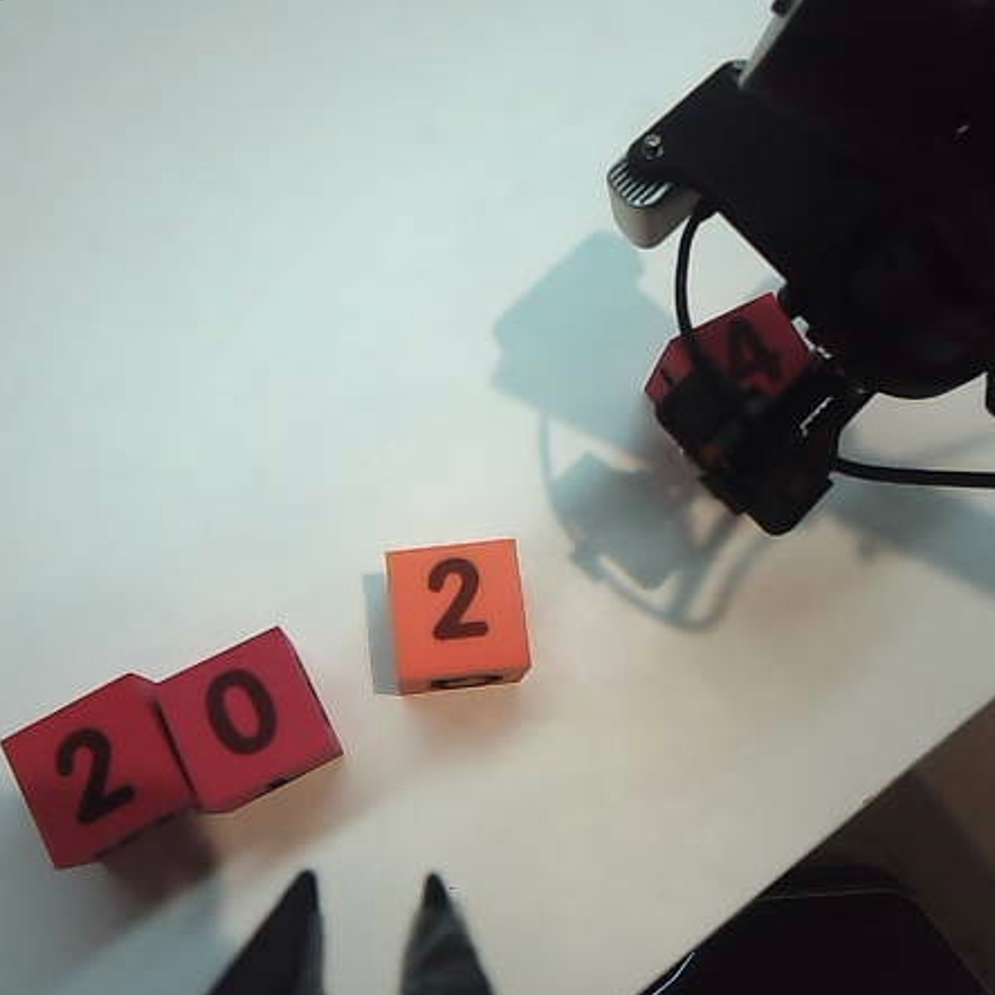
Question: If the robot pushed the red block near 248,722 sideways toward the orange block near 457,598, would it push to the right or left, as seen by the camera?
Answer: Right

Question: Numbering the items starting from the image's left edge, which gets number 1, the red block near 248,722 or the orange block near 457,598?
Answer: The red block

